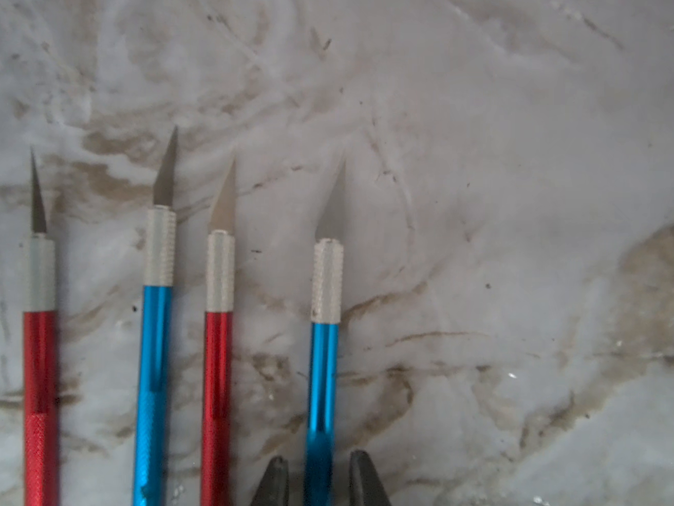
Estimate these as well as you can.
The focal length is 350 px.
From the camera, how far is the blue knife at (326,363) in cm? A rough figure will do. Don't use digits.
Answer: Nine centimetres.
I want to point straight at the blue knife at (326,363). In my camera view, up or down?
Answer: Up.
